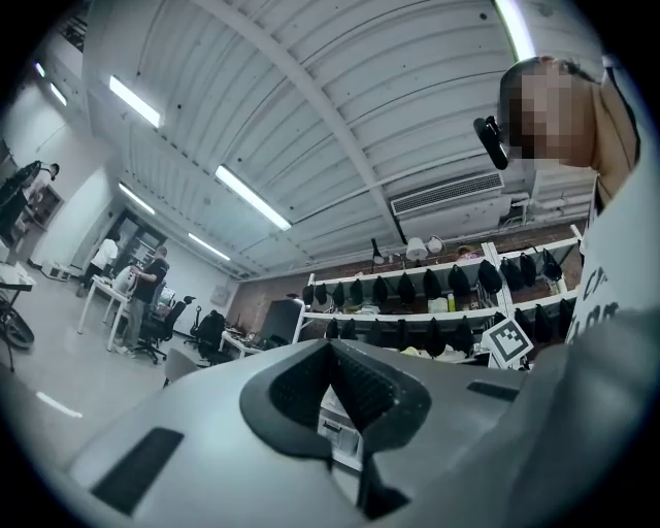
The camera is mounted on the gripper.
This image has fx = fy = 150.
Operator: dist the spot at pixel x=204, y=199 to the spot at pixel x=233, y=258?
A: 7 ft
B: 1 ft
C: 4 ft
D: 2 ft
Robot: A
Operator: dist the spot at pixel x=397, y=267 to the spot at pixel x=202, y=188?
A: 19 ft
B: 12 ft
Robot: B
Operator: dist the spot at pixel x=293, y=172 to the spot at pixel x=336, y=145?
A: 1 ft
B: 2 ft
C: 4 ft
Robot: B
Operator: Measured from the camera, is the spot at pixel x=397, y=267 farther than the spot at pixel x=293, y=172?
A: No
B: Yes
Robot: B
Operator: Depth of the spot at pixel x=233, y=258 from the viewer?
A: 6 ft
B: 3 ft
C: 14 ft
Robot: C
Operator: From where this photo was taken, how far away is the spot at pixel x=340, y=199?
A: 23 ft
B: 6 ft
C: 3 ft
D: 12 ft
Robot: B
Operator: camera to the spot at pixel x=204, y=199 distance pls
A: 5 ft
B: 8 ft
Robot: B
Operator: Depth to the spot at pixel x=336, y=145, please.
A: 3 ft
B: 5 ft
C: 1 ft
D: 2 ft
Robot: B
